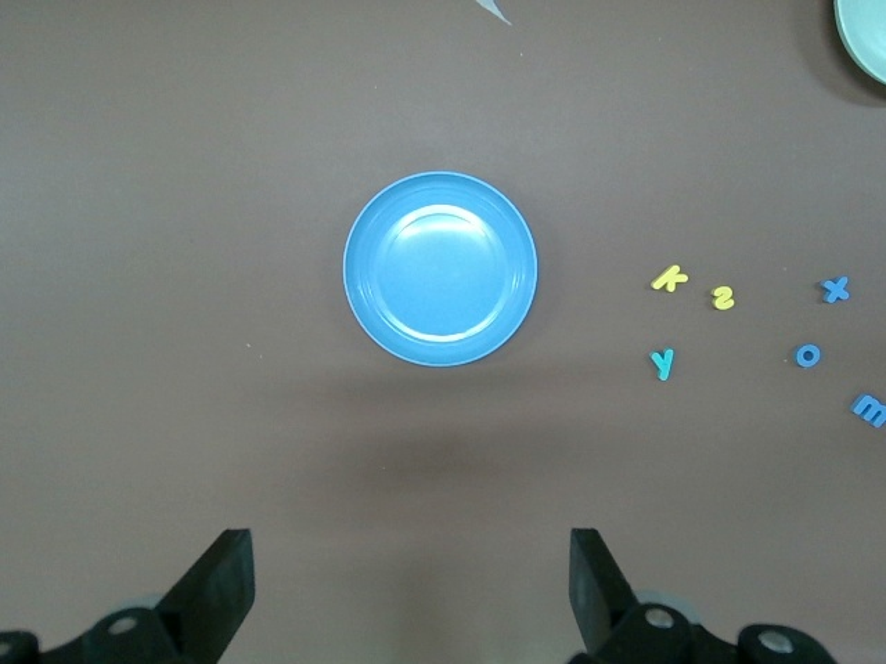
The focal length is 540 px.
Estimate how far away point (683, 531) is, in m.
0.613
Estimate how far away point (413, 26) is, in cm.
53.1
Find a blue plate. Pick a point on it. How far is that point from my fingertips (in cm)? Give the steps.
Where the fingertips would meet: at (413, 540), depth ≈ 16.4 cm
Blue plate: at (440, 263), depth ≈ 56.3 cm
Ahead = object depth − fingertip depth = 56.3 − 16.4 = 39.9 cm
Right of the fingertips ≈ 0.4 cm
Down from the fingertips ≈ -14.0 cm
Distance = √(ahead² + right² + down²) = √(39.9² + 0.4² + (-14.0)²) = 42.3 cm
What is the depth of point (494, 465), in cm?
60.3
